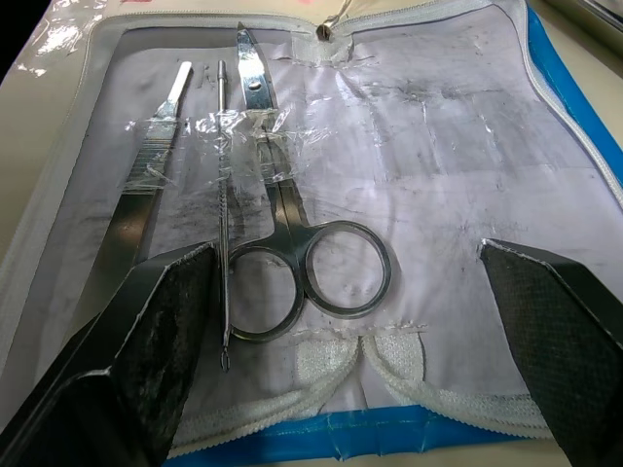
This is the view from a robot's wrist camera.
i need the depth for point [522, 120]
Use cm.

Around 12.7 centimeters.

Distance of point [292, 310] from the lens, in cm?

The depth is 9.4 centimeters.

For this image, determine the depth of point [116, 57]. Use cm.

Roughly 14.7 centimeters.

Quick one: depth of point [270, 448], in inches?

3.0 inches, roughly.

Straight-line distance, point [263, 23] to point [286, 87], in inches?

I'd say 1.6 inches.

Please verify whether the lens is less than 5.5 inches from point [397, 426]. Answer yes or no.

yes

